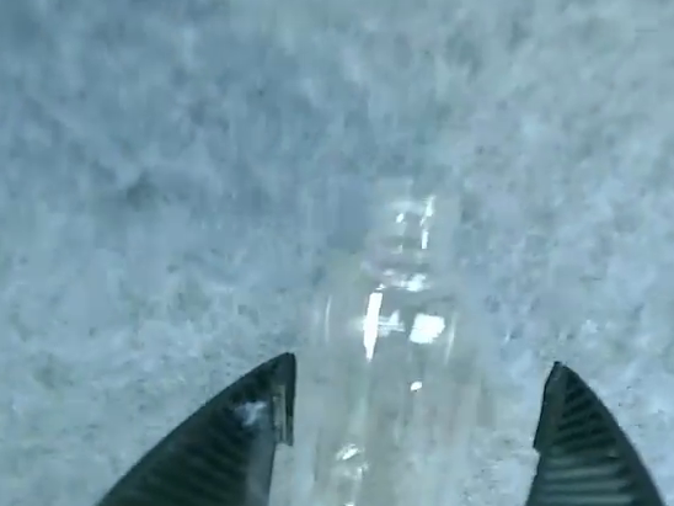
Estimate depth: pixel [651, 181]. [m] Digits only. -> 0.133
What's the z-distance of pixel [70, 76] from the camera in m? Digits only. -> 0.128
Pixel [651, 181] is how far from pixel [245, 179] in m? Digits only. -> 0.098
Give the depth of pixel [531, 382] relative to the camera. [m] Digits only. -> 0.152
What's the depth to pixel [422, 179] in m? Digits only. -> 0.134
